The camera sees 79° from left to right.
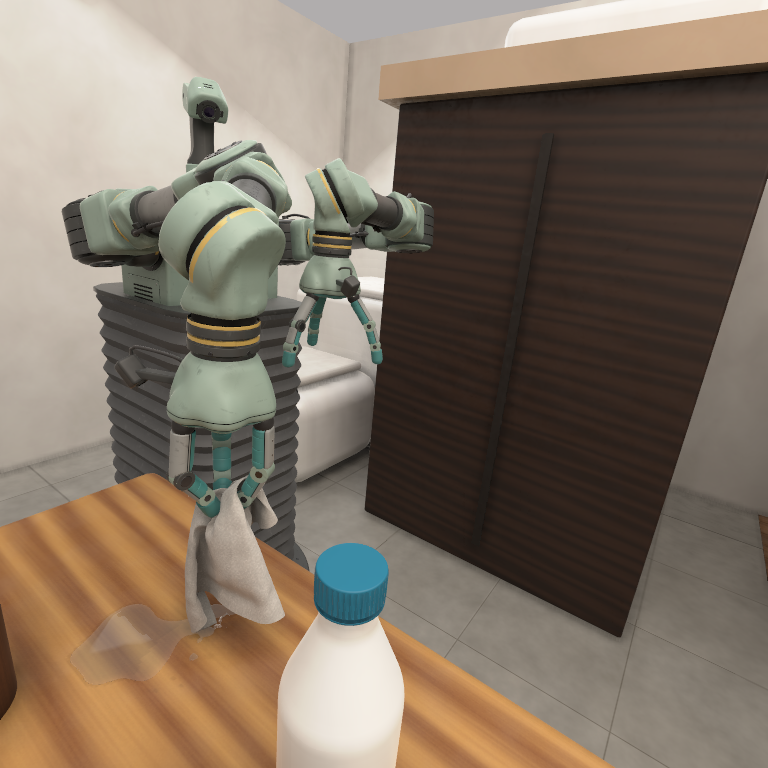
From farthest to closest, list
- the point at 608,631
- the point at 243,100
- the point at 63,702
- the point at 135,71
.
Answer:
the point at 243,100
the point at 135,71
the point at 608,631
the point at 63,702

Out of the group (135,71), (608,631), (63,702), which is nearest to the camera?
(63,702)

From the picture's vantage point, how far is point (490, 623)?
152.6cm

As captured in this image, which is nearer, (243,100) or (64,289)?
(64,289)

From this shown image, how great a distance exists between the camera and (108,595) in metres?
0.518

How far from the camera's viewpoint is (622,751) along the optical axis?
117.0cm

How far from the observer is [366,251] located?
341.0cm

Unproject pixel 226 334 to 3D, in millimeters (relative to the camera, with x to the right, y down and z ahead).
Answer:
(-125, -39, 364)

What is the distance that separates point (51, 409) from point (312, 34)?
2.663m

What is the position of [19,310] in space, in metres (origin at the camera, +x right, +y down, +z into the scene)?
(-1.589, -0.321, 2.008)

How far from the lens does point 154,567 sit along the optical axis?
0.565m

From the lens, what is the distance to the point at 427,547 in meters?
1.872

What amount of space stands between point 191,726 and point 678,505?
2.619m

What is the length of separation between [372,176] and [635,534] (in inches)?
110.04

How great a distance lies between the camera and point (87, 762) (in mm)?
361

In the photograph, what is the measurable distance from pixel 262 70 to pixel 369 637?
3.180 m

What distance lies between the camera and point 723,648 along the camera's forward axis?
151.3 cm

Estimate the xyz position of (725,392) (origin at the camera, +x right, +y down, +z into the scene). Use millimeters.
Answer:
(1720, 43, 2319)

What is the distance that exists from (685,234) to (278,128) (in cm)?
249.6

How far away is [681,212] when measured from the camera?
3.885 ft

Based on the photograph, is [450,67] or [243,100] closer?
[450,67]

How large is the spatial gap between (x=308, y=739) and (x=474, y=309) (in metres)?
1.438

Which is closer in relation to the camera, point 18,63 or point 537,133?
point 537,133
